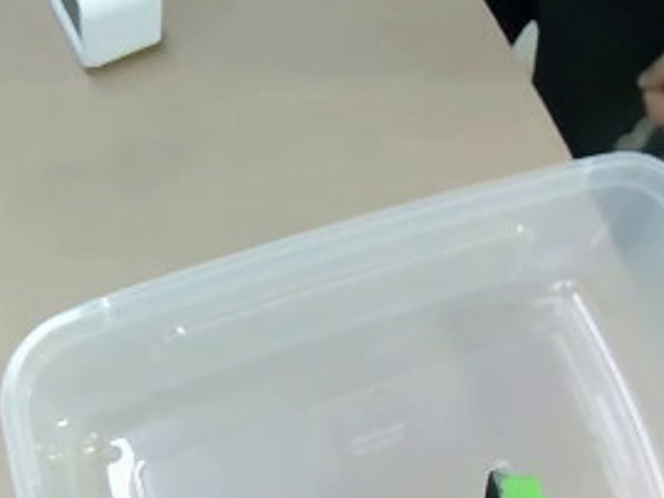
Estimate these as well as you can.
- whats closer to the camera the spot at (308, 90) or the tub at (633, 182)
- the tub at (633, 182)
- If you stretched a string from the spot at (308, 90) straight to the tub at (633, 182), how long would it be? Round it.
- 20 cm
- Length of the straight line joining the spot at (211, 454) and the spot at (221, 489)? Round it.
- 2 cm
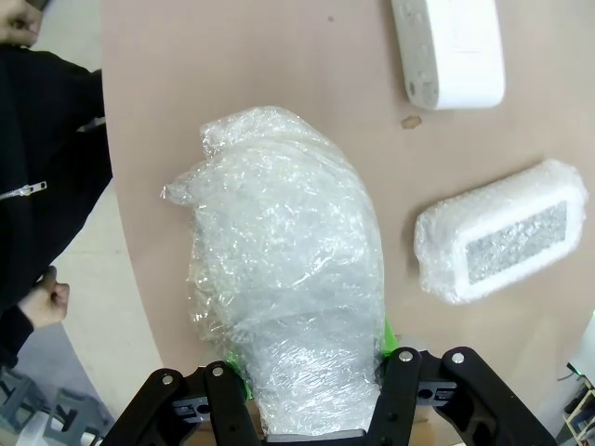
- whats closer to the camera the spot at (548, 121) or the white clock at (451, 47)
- the white clock at (451, 47)
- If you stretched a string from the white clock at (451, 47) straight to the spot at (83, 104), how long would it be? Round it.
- 43 cm
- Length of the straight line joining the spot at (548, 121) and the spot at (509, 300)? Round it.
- 20 cm
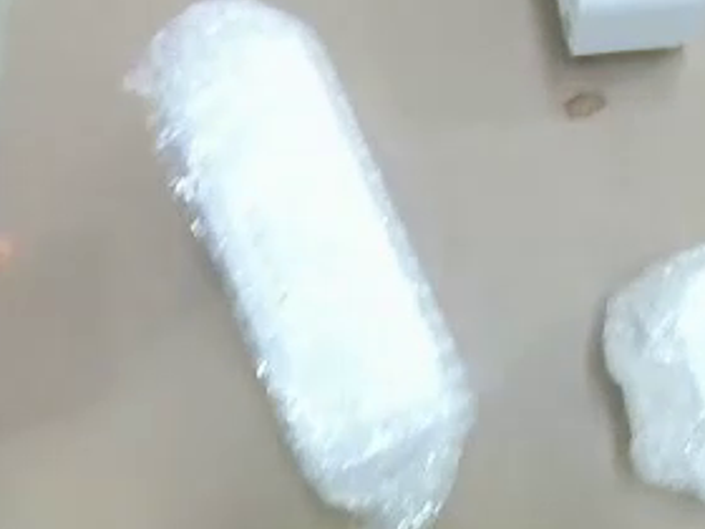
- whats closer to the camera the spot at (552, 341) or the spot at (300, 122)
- the spot at (300, 122)
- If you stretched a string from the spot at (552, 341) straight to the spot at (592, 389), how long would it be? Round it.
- 2 cm
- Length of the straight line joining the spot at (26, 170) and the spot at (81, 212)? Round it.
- 3 cm
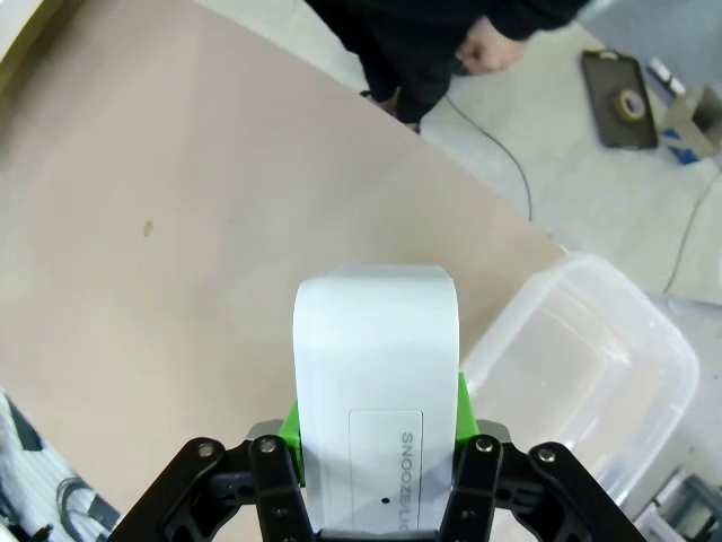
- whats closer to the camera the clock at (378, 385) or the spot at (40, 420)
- the clock at (378, 385)
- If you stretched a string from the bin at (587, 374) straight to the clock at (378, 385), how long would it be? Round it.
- 38 cm
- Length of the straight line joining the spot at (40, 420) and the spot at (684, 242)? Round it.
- 195 cm
